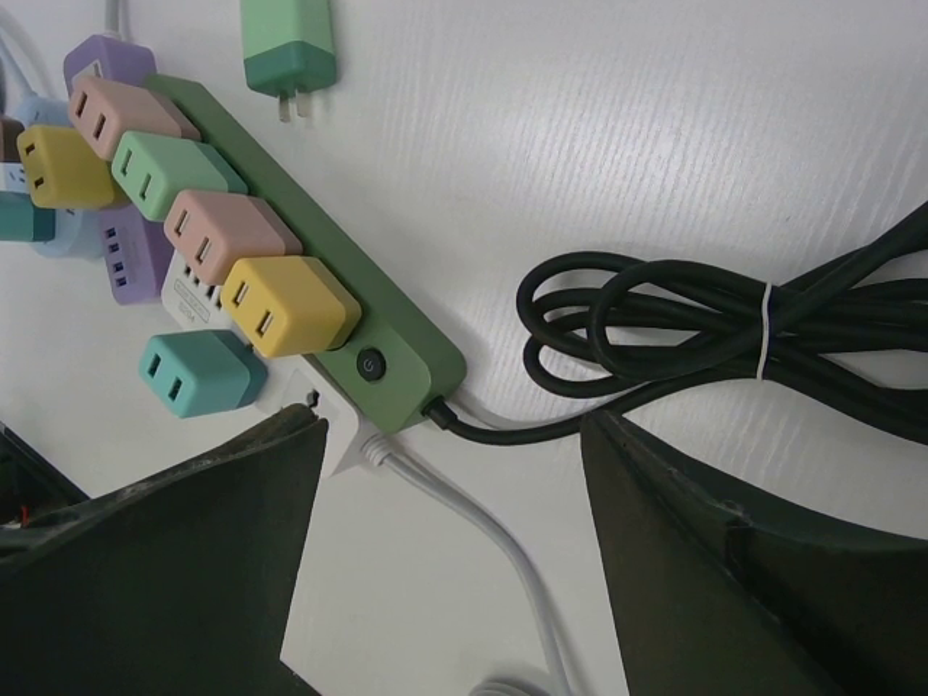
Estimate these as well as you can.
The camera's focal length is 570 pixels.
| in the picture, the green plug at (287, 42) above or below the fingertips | Above. |
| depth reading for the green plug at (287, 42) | 264 mm. |
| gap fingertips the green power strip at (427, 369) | 103 mm. |
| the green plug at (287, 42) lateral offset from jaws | 79 mm left. |
